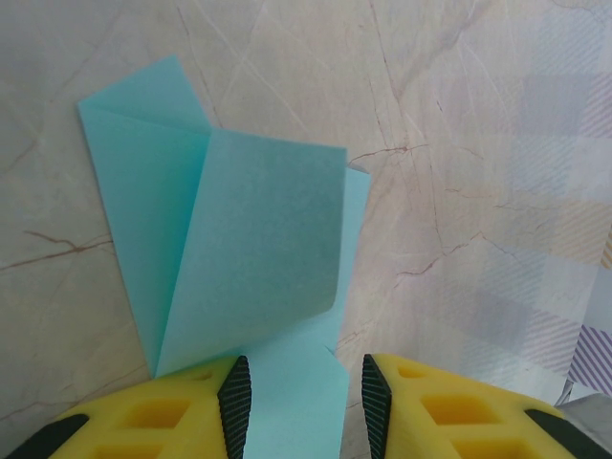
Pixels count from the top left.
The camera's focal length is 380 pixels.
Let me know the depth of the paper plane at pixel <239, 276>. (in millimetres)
83 mm
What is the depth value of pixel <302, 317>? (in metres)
0.102 m
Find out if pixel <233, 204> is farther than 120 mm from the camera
No
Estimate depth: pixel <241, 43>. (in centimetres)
7.4 cm
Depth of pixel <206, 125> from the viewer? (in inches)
2.9 in
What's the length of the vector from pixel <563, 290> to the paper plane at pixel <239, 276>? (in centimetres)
37.2 cm
